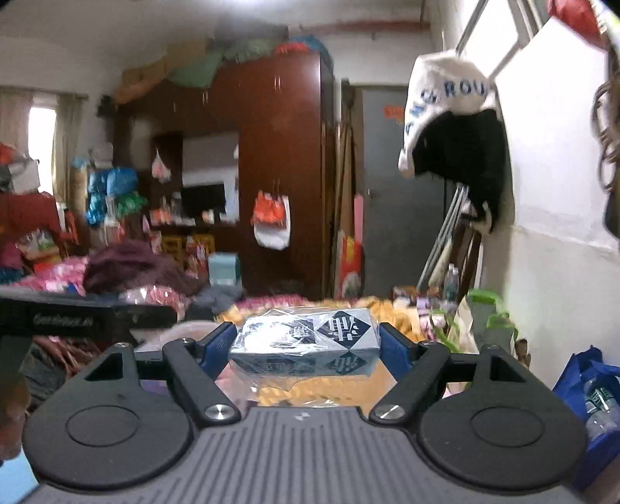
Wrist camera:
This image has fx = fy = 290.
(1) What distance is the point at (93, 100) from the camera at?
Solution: 8.7 feet
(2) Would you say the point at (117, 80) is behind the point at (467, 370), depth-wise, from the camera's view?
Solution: yes
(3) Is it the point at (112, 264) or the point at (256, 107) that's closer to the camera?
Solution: the point at (112, 264)
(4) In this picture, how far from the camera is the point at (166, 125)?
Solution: 8.6 feet
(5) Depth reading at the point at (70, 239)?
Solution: 8.4 feet
